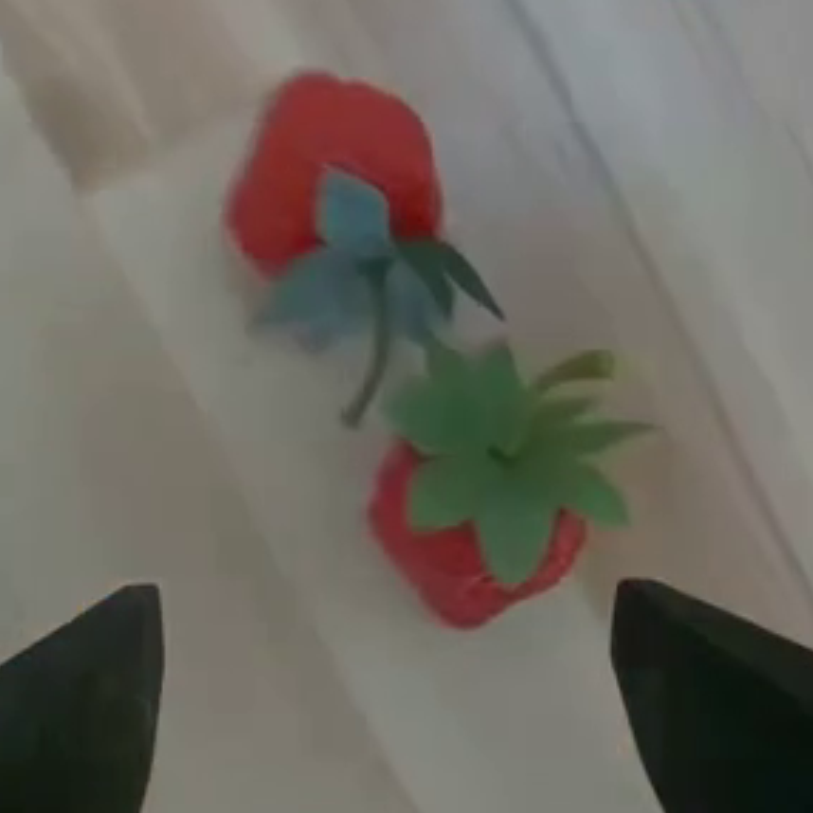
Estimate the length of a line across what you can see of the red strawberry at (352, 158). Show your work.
Actual size: about 3.1 cm
Edge pixels: (230, 190), (428, 139)
Apparent size = sqrt((428 - 230)^2 + (190 - 139)^2) = 204 px
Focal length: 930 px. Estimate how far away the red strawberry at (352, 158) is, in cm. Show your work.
Distance = focal length * actual size / apparent size = 930 * 3.1 / 204 = 14.1 cm
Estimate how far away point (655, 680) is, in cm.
9.5
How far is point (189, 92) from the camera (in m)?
0.151
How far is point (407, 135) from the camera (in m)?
0.133
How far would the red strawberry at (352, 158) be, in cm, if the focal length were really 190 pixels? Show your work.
Distance = focal length * actual size / apparent size = 190 * 3.1 / 204 = 2.9 cm
